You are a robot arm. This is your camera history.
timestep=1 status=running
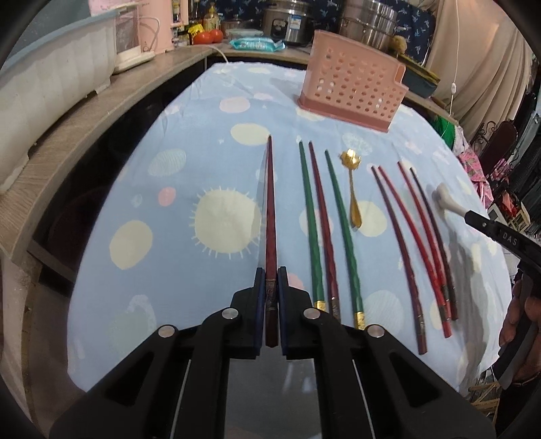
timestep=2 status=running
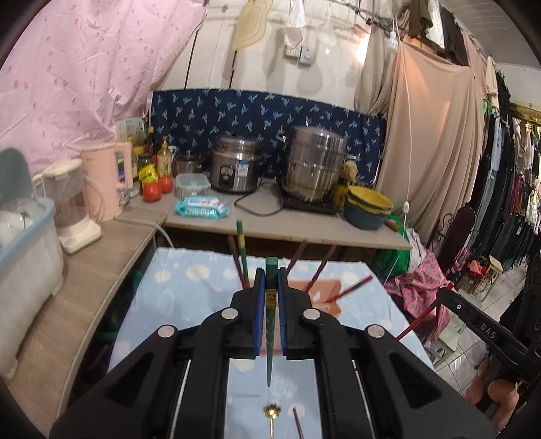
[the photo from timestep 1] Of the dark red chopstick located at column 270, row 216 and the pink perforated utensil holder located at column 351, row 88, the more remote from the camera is the pink perforated utensil holder.
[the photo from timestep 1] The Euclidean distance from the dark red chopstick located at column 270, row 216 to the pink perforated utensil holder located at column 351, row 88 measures 267 mm.
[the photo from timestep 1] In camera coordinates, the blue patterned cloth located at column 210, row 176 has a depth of 207 mm.
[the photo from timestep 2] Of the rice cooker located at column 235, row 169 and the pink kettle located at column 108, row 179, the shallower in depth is the pink kettle.
